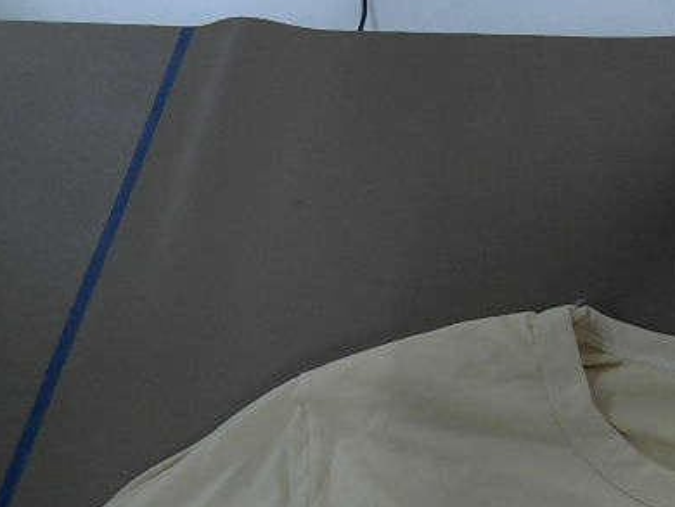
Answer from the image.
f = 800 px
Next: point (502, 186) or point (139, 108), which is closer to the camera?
point (502, 186)
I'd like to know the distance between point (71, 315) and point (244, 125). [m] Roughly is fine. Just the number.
0.15
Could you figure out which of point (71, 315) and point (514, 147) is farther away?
point (71, 315)
